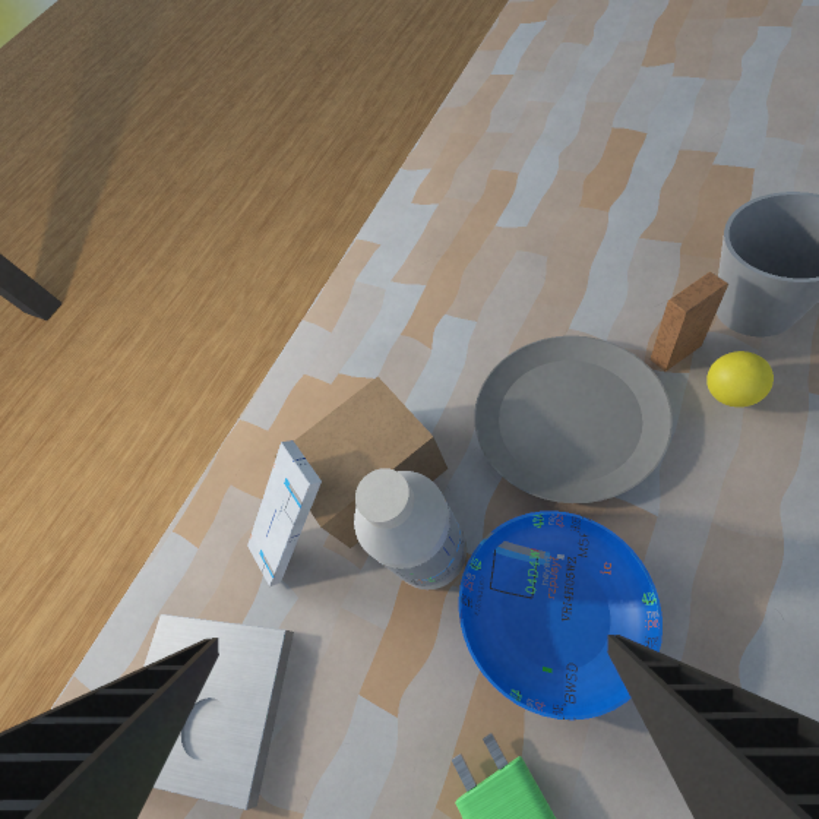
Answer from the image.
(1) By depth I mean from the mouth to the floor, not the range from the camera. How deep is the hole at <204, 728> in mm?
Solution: 3 millimeters
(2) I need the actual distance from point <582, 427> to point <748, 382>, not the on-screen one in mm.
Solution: 111 millimeters
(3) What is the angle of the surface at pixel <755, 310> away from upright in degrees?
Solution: 9 degrees
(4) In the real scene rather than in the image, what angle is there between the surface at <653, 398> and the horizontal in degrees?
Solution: 26 degrees
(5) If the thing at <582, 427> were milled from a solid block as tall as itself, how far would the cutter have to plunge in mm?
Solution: 9 millimeters
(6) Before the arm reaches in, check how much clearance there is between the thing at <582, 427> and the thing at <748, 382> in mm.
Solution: 27 millimeters
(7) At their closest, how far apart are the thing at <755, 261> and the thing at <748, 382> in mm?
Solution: 32 millimeters
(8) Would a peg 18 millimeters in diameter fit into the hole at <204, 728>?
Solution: yes
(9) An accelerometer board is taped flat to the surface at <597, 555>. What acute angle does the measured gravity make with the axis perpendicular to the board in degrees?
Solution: 35 degrees
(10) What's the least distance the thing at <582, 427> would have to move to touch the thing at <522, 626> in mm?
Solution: 16 millimeters
